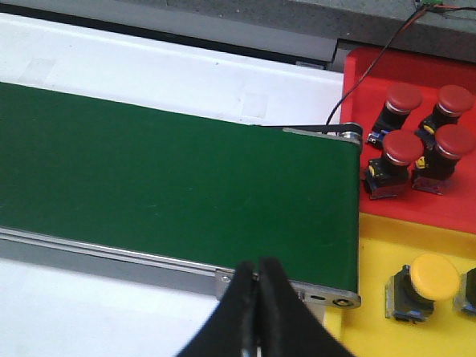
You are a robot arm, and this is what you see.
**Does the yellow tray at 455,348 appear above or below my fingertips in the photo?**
In the photo, the yellow tray at 455,348 is below the fingertips.

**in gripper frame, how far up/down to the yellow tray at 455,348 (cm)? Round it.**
You'd move 18 centimetres down.

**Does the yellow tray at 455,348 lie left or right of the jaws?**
Pretty sure it's right.

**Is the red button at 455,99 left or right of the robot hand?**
Right, as far as I can tell.

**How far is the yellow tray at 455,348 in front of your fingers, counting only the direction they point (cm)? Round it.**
Close to 18 centimetres.

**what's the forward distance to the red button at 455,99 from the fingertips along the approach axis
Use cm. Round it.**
About 32 centimetres, forward only.

